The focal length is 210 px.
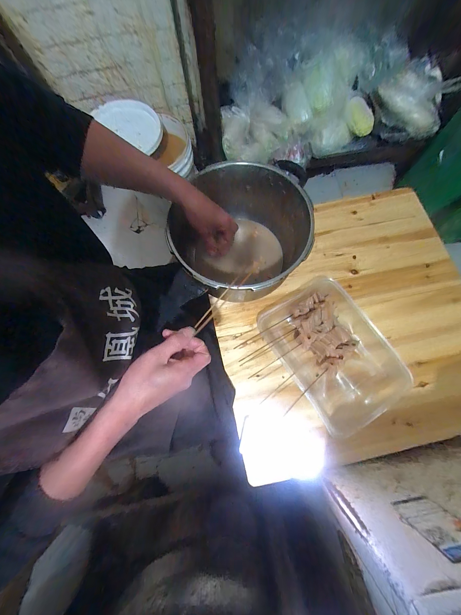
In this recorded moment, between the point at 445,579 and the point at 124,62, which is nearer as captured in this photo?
the point at 445,579

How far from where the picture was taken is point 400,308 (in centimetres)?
56.4

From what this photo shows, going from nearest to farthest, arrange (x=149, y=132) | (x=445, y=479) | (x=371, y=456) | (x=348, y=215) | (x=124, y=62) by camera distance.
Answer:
(x=445, y=479) < (x=371, y=456) < (x=348, y=215) < (x=124, y=62) < (x=149, y=132)

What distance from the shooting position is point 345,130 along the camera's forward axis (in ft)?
2.899

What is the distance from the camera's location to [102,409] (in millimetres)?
266

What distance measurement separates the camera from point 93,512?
0.735 meters

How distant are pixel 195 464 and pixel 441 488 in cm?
86.2

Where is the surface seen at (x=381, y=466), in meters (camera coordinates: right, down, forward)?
(0.324, 0.340, 0.453)

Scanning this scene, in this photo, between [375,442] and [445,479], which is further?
[375,442]

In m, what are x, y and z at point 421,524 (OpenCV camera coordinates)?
(0.272, 0.308, 0.301)

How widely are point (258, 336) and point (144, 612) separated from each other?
56.6cm

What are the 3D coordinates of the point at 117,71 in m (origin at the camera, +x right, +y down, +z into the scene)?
(-0.424, -0.884, 0.793)

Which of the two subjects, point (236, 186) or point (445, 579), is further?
point (236, 186)

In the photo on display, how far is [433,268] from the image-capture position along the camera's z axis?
23.08 inches

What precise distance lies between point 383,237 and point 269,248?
340mm

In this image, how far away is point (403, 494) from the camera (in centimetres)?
36.3

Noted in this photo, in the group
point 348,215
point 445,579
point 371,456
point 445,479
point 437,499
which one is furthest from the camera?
point 348,215

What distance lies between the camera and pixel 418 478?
396 millimetres

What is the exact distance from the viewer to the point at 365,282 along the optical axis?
0.580 metres

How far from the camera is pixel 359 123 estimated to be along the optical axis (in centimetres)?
85.2

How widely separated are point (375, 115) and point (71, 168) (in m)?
1.074

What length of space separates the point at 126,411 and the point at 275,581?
0.518 m

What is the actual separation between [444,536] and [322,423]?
22.1 centimetres
